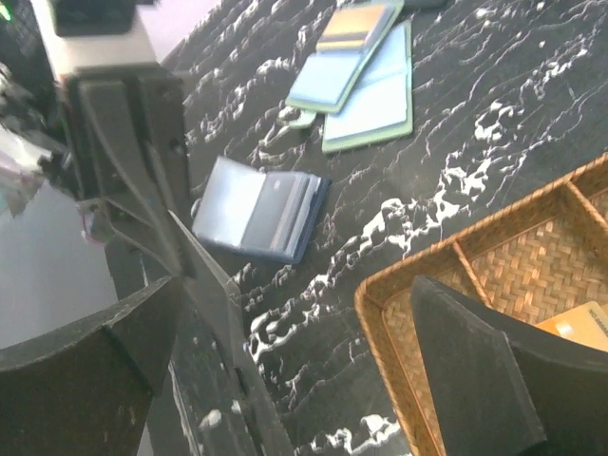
Relative to the camera, the surface at (46, 96) sits at a depth of 28.6 centimetres.
Of the surface at (199, 337) and the surface at (500, 79), the one nearer the lens is the surface at (500, 79).
The surface at (199, 337) lies at a distance from the surface at (500, 79) of about 41.8 centimetres.
